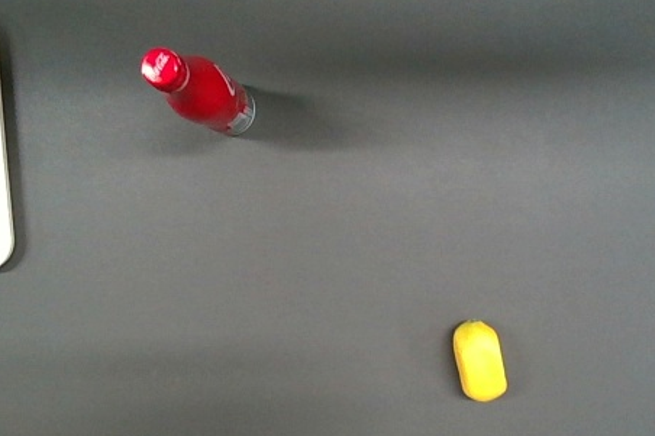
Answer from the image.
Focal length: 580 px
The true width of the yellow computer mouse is 1.8 inches.
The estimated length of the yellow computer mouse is 3.2 inches.
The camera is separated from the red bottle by 16.8 inches.
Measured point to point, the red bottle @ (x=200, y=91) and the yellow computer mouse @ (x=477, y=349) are 13.6 inches apart.
